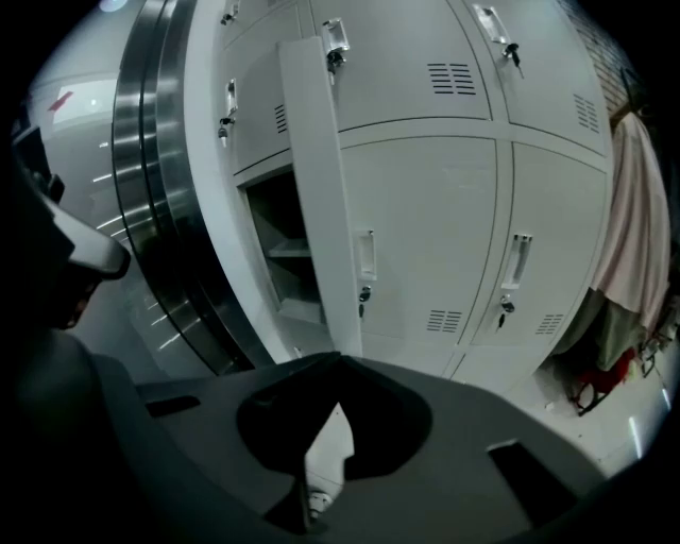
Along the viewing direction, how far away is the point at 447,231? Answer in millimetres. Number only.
233
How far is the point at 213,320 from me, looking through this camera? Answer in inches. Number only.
16.2
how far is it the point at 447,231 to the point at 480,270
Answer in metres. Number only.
0.100
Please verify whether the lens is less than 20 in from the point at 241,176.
yes
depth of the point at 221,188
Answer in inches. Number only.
14.2
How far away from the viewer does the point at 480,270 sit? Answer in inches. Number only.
9.3
